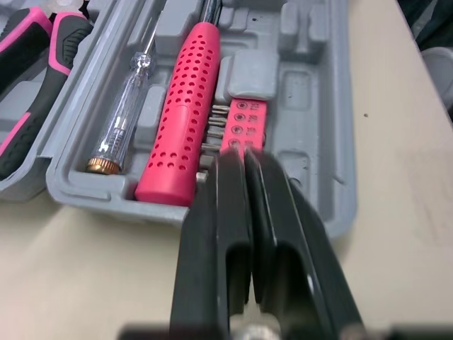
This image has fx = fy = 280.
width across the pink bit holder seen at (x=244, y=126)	17mm
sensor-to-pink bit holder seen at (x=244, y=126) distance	114mm
